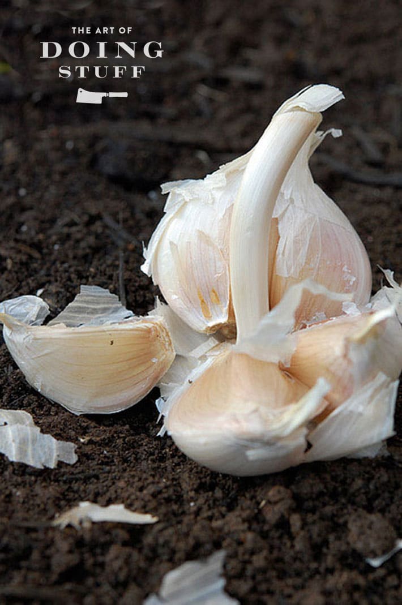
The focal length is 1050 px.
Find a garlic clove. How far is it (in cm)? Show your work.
Location: (315, 244)
Opposite edges: (298, 153), (331, 316)
Apparent size = sqrt((331 - 298)**2 + (316 - 153)**2) = 166 px
True size ~ 3.5 cm
Depth = focal length * true size / apparent size = 1050 * 3.5 / 166 = 22.1 cm
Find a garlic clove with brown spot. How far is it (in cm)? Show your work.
Location: (197, 248)
Opposite edges: (190, 326), (202, 179)
Apparent size = sqrt((202 - 190)**2 + (326 - 179)**2) = 147 px
True size ~ 3.2 cm
Depth = focal length * true size / apparent size = 1050 * 3.2 / 147 = 22.9 cm
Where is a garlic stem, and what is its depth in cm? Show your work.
Location: (260, 212)
Opposite edges: (238, 341), (295, 99)
Apparent size = sqrt((295 - 238)**2 + (341 - 99)**2) = 249 px
True size ~ 5.0 cm
Depth = focal length * true size / apparent size = 1050 * 5.0 / 249 = 21.1 cm
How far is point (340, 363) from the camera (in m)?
0.195
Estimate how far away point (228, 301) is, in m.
0.220
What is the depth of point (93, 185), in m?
0.328
